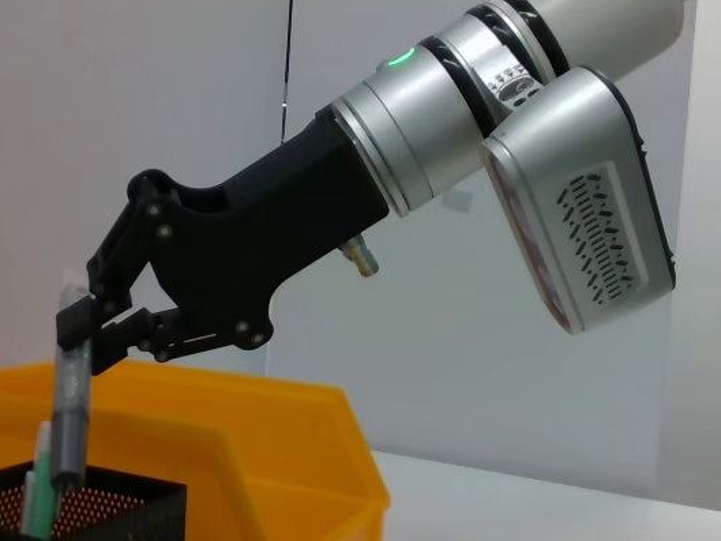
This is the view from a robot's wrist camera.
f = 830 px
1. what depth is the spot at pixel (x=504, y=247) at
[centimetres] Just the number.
80.3
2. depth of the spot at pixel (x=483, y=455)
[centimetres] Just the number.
80.5
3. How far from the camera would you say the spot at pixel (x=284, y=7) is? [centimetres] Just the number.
87.1
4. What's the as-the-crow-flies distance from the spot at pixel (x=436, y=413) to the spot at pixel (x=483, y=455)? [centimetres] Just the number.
5.9
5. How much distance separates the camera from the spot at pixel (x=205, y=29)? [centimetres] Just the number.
74.6
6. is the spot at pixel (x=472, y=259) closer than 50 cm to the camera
no
